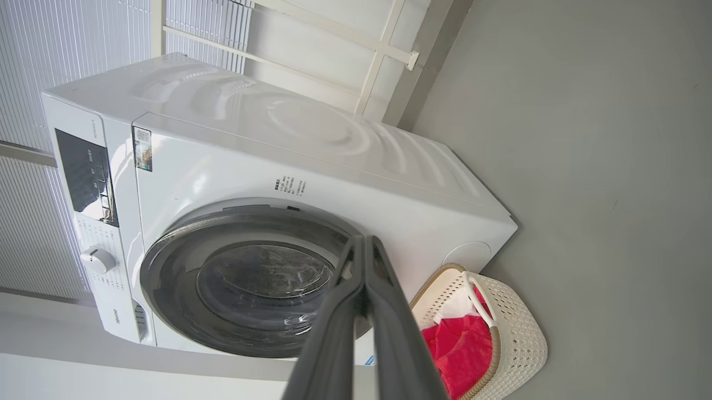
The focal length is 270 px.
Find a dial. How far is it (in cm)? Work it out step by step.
Location: (97, 259)
Endpoints: (89, 247), (106, 272)
Apparent size = √((106 - 89)² + (272 - 247)²) = 30 px
Actual size ≈ 5.5 cm
Depth = focal length × actual size / apparent size = 270 × 5.5 / 30 = 49.5 cm
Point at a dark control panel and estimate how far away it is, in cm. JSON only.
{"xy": [86, 177], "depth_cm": 42.2}
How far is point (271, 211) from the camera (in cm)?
42.4
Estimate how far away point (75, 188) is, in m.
0.43
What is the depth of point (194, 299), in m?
0.56
